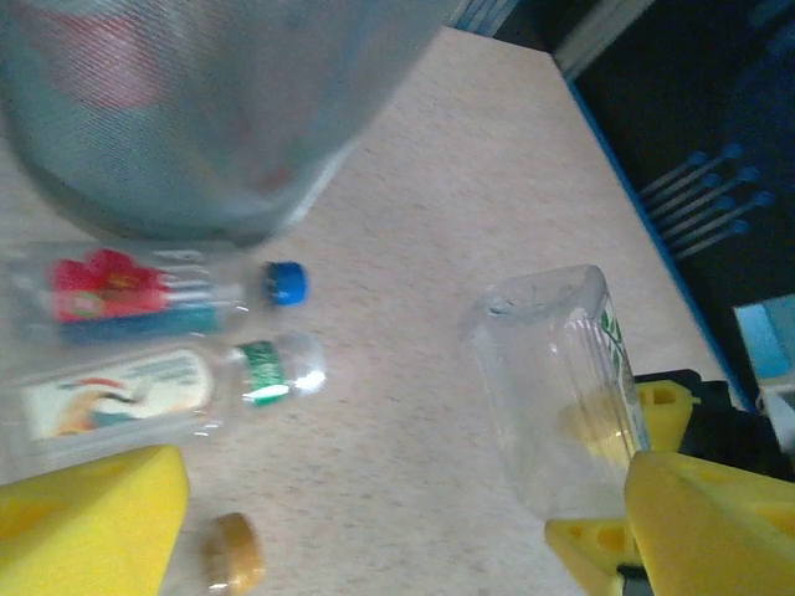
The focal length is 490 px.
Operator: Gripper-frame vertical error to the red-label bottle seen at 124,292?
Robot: 4.1 centimeters down.
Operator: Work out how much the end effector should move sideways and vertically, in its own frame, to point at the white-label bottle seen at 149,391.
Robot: 12.6 centimeters left, 7.7 centimeters down.
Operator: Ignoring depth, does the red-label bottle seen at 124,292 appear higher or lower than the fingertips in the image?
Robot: Higher.
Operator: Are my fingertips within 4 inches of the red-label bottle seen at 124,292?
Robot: Nope.
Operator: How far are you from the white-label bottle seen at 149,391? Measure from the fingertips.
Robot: Approximately 19.1 centimeters.
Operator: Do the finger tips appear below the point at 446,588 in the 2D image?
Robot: Nope.
